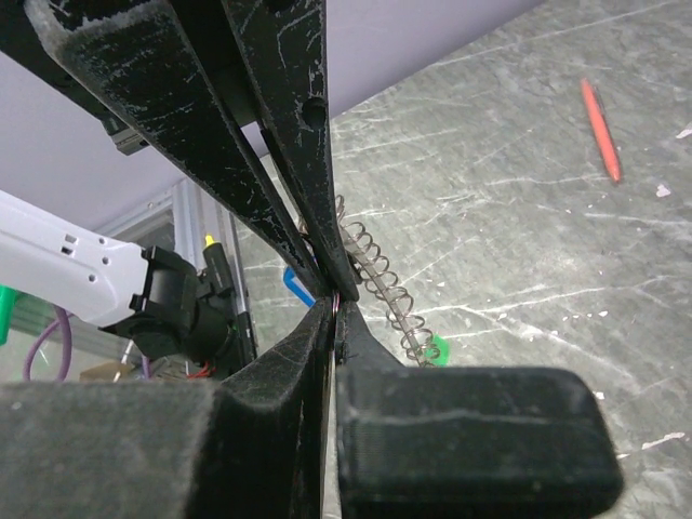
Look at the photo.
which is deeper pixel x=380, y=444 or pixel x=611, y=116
pixel x=611, y=116

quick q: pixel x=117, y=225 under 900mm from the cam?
yes

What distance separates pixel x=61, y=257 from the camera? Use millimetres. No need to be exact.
310mm

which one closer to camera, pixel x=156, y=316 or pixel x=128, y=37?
pixel x=128, y=37

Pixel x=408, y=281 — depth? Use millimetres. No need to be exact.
446mm

